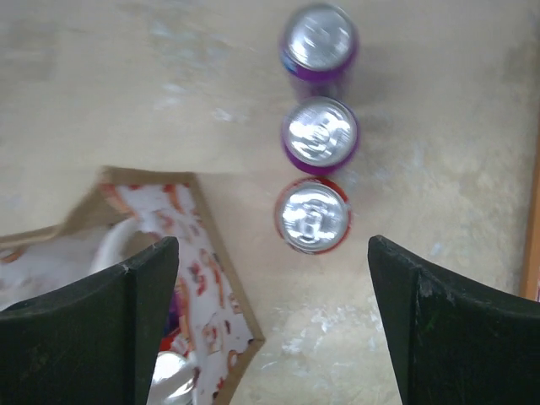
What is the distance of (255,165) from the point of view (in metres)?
0.386

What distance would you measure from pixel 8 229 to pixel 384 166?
0.485 m

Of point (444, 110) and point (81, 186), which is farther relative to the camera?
point (81, 186)

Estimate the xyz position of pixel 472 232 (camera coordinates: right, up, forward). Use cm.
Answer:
(21.2, -2.7, 35.4)

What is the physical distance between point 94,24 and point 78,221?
0.288 m

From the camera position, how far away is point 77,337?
0.238ft

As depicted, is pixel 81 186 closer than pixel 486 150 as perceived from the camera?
No

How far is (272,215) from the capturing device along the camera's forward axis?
0.384 m

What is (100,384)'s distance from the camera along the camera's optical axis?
0.083 m

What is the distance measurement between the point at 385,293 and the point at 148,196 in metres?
0.228

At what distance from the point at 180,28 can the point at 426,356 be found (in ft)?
1.405

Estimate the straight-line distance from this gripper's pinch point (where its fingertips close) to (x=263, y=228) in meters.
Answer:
0.237

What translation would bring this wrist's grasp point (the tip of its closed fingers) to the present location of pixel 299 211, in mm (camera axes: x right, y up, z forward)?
(20, 12, 115)

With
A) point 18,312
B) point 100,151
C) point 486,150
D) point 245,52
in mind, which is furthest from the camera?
point 100,151

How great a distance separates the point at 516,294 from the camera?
34.9cm

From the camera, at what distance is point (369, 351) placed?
0.373 meters

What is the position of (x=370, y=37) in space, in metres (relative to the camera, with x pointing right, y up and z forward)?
(0.106, 0.188, 0.365)

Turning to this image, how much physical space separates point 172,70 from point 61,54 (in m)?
0.155

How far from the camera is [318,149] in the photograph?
0.260 metres

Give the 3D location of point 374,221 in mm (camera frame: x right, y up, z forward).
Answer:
(110, -16, 368)

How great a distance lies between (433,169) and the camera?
35.8 cm

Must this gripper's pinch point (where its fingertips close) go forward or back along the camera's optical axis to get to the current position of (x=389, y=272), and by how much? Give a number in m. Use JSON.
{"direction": "back", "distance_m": 0.028}

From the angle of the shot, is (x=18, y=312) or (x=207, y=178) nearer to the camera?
(x=18, y=312)

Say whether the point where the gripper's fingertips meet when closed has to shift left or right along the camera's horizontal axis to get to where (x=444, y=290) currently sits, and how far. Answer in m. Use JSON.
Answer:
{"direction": "right", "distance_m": 0.045}

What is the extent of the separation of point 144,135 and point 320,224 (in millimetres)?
262

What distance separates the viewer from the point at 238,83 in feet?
1.270

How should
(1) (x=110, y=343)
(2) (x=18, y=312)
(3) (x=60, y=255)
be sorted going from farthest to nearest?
(3) (x=60, y=255), (1) (x=110, y=343), (2) (x=18, y=312)
